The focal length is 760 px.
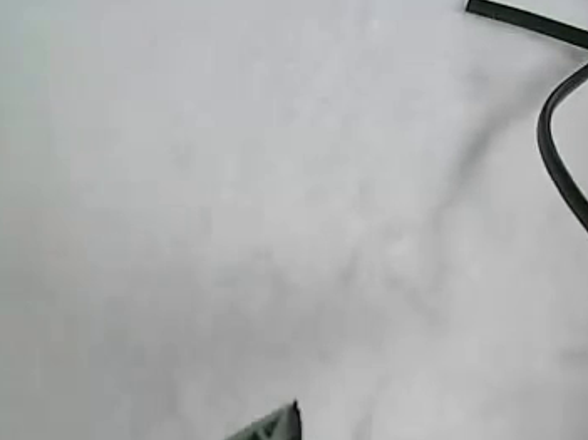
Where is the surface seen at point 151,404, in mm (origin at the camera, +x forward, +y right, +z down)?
(172, -32, 42)

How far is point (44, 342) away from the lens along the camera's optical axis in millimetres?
174

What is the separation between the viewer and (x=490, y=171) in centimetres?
20.0

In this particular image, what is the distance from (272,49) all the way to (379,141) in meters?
0.04

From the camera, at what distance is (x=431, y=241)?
192 mm

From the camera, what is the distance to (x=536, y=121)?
0.676 ft

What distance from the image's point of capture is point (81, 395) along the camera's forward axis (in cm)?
17.1

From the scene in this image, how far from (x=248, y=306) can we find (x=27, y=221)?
0.182ft

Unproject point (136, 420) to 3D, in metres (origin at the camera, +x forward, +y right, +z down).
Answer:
(0.170, -0.035, 0.045)

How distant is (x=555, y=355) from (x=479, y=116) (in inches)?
2.61

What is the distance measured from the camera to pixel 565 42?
0.704ft

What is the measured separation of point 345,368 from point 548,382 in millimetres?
51

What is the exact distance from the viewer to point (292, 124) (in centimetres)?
19.8

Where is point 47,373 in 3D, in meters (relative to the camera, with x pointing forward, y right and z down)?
(0.172, -0.055, 0.035)

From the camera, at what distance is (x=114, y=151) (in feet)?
0.63

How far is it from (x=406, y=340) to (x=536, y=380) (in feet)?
0.11

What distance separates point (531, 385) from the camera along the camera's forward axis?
18.3 cm

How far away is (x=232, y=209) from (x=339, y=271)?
0.03m
